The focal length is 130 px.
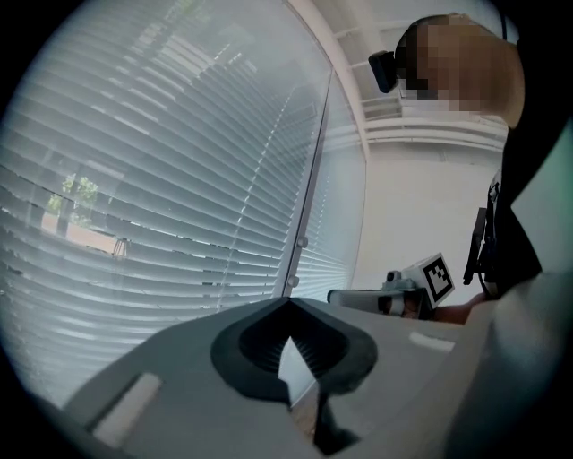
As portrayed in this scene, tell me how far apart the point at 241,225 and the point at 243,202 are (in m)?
0.05

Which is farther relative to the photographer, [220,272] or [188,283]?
[220,272]

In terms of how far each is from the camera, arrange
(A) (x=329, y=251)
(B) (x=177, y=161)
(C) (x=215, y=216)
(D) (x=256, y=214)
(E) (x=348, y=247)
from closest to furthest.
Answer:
1. (B) (x=177, y=161)
2. (C) (x=215, y=216)
3. (D) (x=256, y=214)
4. (A) (x=329, y=251)
5. (E) (x=348, y=247)

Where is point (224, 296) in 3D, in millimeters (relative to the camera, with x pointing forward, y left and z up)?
(235, 124, -133)

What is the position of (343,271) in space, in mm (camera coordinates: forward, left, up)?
(859, -380, -289)

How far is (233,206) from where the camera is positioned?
0.24 meters

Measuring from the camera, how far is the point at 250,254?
278 millimetres

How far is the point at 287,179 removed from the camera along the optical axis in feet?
1.14

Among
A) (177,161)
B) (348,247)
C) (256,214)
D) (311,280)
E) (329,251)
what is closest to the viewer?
(177,161)

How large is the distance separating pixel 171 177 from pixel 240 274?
0.701ft

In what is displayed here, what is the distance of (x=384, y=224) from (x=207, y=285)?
58.24 inches

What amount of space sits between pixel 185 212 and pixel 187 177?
5.3cm

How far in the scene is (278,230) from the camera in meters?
0.34

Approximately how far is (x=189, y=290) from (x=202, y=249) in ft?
0.24

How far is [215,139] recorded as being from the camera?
192mm

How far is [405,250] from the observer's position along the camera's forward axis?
3.362ft

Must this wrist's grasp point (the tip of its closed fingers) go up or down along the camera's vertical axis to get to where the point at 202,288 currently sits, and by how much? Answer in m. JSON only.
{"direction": "down", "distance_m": 0.051}

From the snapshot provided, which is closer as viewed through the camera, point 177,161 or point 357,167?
point 177,161

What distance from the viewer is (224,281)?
235mm

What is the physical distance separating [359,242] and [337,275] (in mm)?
614

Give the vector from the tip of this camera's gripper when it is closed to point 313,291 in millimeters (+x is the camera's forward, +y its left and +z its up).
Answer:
(428, -104, -215)

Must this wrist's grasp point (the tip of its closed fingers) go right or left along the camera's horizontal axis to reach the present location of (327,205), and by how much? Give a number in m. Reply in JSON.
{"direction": "right", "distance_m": 0.163}

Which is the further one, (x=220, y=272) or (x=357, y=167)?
(x=357, y=167)

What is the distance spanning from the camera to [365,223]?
1.26 meters

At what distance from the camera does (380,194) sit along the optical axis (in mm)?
1288

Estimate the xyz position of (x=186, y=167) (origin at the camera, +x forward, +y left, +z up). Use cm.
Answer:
(16.7, 15.2, 9.3)

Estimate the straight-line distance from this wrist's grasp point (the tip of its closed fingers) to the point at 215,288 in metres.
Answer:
0.19
